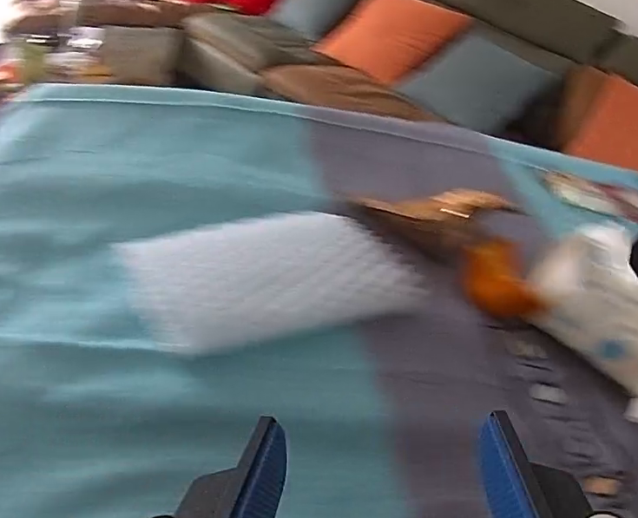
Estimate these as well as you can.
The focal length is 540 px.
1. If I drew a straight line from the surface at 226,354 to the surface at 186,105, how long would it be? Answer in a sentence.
The surface at 186,105 lies at a distance from the surface at 226,354 of about 23.1 cm.
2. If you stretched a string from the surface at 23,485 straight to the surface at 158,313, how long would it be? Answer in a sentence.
The Euclidean distance from the surface at 23,485 to the surface at 158,313 measures 7.7 cm.
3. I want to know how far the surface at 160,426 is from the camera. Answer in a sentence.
The camera is separated from the surface at 160,426 by 15.9 cm.
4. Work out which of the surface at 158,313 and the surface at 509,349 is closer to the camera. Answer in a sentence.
Of the surface at 158,313 and the surface at 509,349, the camera is closer to the surface at 158,313.
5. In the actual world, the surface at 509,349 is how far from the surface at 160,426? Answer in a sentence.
From the surface at 509,349 to the surface at 160,426 it is 15.6 cm.
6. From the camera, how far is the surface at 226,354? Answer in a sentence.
Seen from the camera, the surface at 226,354 lies at a depth of 19.2 cm.
